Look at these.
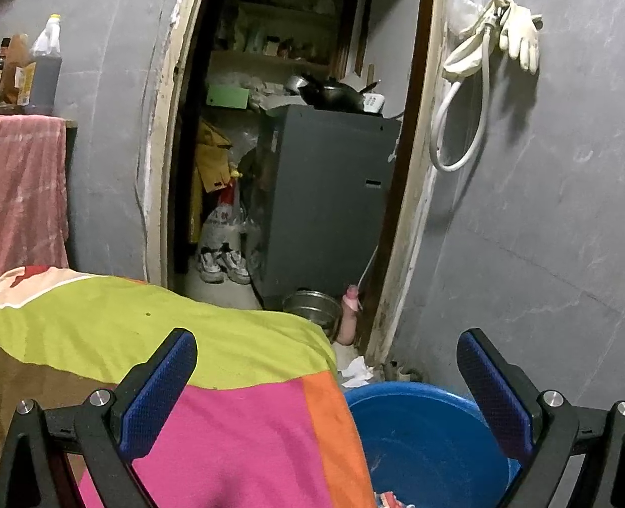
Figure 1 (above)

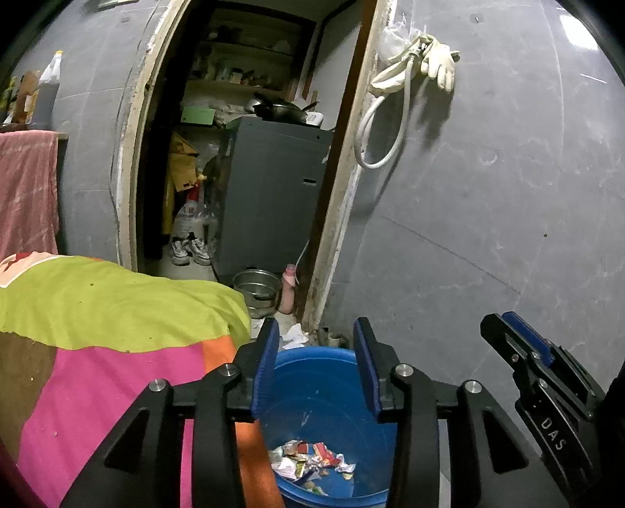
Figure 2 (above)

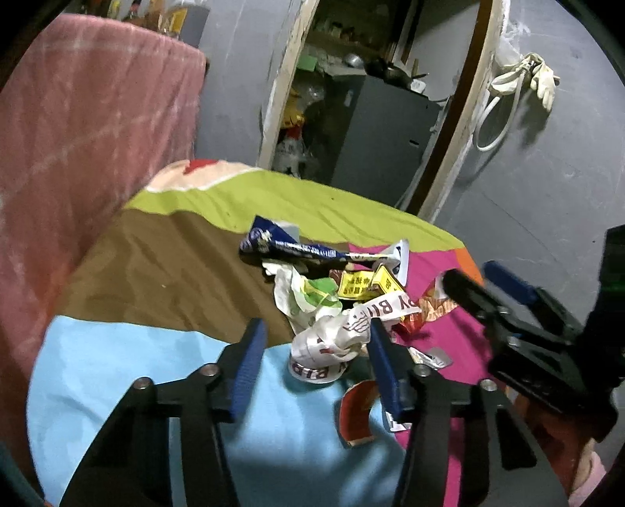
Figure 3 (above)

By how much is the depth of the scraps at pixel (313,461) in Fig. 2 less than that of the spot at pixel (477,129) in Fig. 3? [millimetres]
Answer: 227 millimetres
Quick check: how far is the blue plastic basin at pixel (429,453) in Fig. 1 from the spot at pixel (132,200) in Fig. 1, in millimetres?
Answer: 810 millimetres
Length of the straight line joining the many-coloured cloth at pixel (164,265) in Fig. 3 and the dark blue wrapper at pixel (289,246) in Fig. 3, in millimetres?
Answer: 104 millimetres
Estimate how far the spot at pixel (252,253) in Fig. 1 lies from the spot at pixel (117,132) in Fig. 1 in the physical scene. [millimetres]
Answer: 919 millimetres
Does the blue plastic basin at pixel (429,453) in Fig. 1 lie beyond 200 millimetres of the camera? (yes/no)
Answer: yes
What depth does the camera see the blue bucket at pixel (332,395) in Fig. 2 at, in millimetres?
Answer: 386 millimetres
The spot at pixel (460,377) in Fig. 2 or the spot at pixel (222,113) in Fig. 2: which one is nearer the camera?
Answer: the spot at pixel (460,377) in Fig. 2
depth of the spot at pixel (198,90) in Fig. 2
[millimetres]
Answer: 1301 millimetres
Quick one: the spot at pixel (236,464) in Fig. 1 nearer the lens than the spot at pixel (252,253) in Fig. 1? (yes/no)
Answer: yes
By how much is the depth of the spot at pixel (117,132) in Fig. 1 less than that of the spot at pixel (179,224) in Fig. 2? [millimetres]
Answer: 792 millimetres
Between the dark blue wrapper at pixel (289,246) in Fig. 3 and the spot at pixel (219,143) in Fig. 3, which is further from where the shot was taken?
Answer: the spot at pixel (219,143) in Fig. 3
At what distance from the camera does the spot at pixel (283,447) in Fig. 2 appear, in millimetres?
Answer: 384 millimetres
